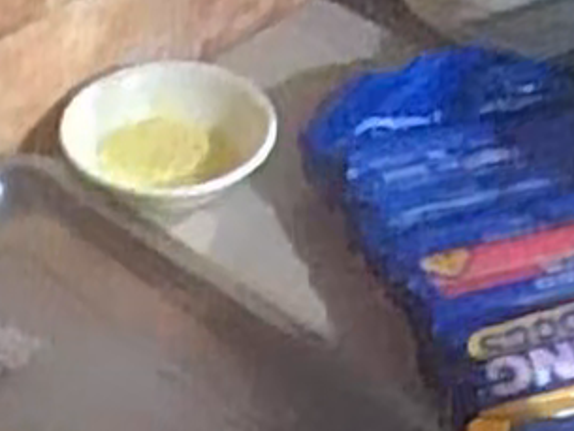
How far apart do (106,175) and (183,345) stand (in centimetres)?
12.1

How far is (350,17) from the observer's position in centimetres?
93.5

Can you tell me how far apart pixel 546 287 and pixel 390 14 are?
0.289 meters

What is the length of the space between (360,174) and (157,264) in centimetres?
11.7

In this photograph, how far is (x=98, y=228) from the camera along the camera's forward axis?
770 millimetres

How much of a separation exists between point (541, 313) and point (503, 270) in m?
0.035

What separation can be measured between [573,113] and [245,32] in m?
0.223

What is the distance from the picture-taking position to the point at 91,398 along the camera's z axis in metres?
0.684

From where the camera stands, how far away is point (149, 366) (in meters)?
0.695

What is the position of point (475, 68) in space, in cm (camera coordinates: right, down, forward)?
(10.6, -8.3, 85.4)

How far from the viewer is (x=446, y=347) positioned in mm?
681

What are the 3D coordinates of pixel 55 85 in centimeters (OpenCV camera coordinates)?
(-13.1, -7.4, 82.0)

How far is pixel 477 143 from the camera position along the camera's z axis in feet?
2.638

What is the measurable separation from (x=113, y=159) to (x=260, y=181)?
3.18 inches

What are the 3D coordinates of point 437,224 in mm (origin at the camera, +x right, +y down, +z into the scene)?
(75, 5, 749)

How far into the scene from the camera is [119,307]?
2.397 feet

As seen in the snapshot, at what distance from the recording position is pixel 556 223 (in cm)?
75.2

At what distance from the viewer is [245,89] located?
33.09 inches
